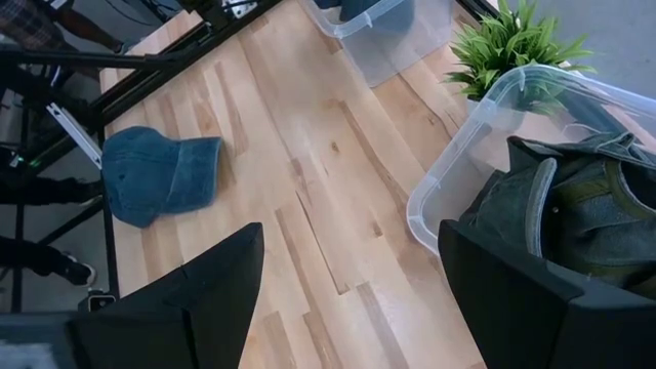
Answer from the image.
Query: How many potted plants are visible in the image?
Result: One
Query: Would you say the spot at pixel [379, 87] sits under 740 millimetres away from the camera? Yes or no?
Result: Yes.
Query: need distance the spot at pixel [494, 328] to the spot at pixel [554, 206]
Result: Approximately 251 millimetres.
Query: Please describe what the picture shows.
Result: The picture shows a wooden tabletop viewed from above a gripper with two black fingers, with a blue cap on the left, a green plant at the upper right, and clear plastic bins, one of which holds a dark fabric item.
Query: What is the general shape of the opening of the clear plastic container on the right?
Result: Rectangular with rounded corners
